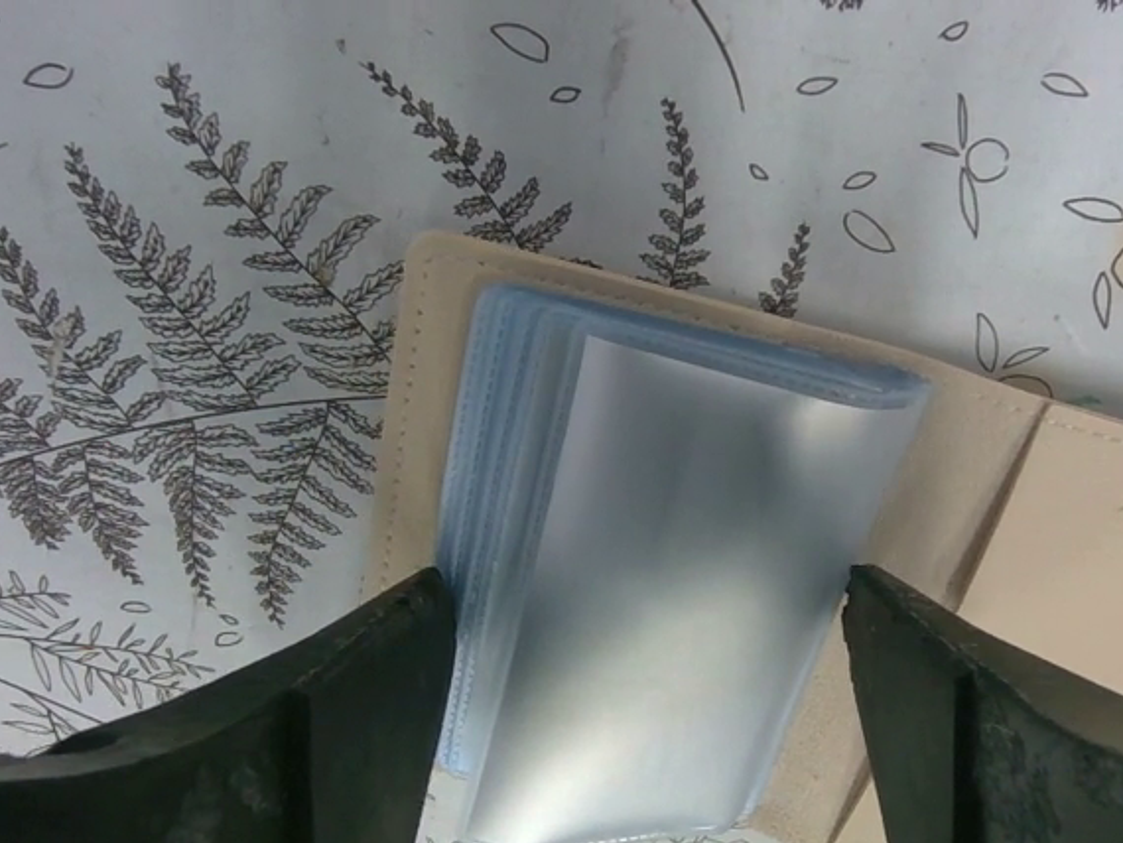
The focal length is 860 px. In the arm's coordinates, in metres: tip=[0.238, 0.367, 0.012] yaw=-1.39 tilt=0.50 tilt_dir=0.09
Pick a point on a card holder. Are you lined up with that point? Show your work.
Card holder: pixel (678, 452)
Going straight down, the gripper lands at: (649, 587)
Error right in the picture ≈ 0.004 m
Error up in the picture ≈ 0.029 m
Picture right, in the arm's axes = (cos(yaw), sin(yaw)) = (cos(-1.39), sin(-1.39)) = (0.180, -0.984)
Picture up, in the arm's axes = (-sin(yaw), cos(yaw)) = (0.984, 0.180)
Move = error right × picture right + error up × picture up = 0.004 × (0.180, -0.984) + 0.029 × (0.984, 0.180) = (0.029, 0.001) m
Goal = tip + move = (0.238, 0.367) + (0.029, 0.001) = (0.267, 0.368) m
Length of the move = √(0.029² + 0.001²) = 0.029 m
Lined up (within 0.02 m)? 0.029 ≥ 0.02, so no
